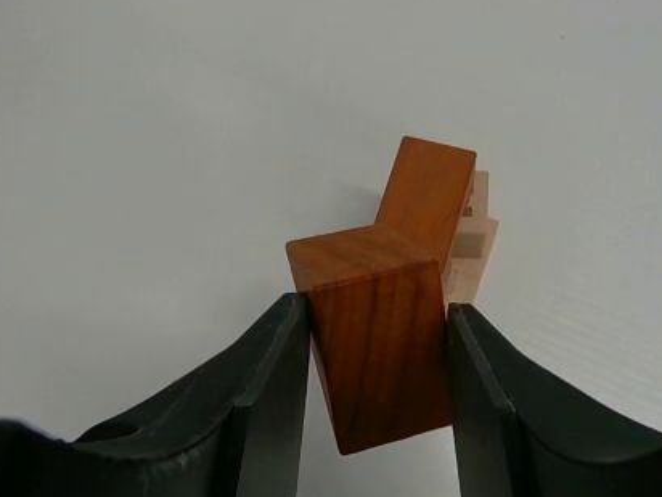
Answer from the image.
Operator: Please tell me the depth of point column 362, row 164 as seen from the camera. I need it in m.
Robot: 0.321 meters.
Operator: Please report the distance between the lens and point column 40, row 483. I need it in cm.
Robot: 4.2 centimeters.
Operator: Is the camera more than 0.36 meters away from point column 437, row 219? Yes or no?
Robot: No.
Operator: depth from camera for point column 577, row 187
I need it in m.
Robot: 0.300 meters.
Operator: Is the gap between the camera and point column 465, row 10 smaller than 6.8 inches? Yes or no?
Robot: No.
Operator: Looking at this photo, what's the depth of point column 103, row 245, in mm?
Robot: 326 millimeters.
